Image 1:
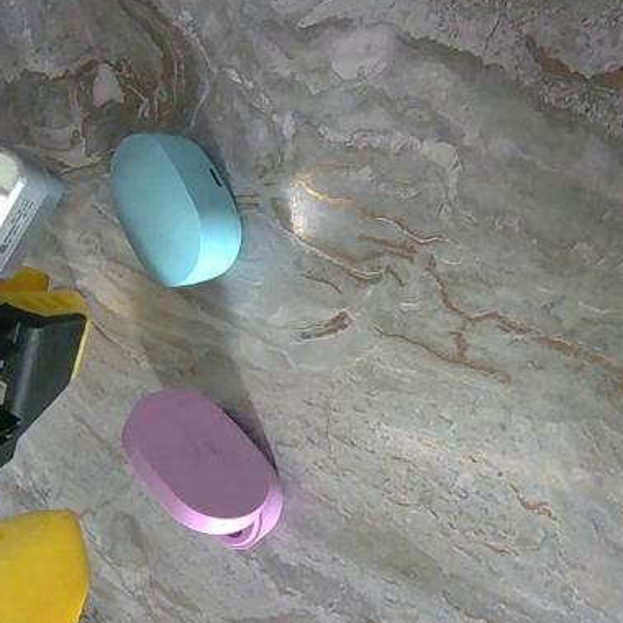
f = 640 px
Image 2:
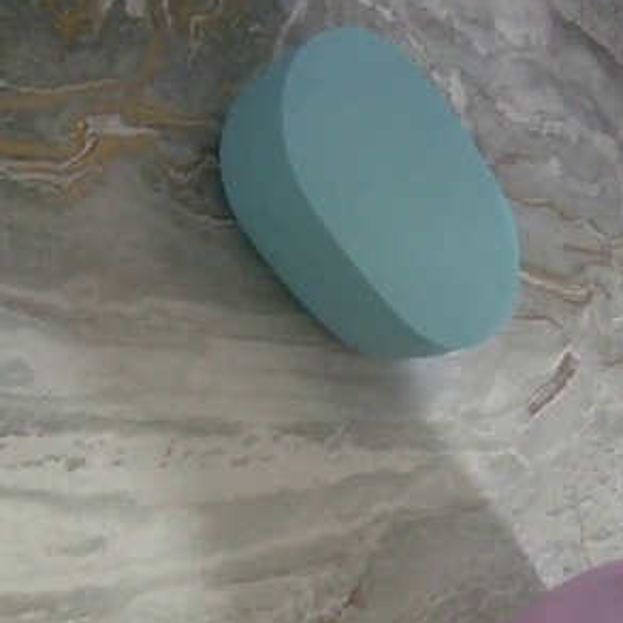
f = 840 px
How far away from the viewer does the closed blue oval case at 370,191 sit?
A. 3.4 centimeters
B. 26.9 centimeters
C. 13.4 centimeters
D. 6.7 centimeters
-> C
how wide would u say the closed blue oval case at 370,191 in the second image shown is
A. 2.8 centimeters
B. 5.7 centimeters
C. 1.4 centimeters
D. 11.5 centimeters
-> B
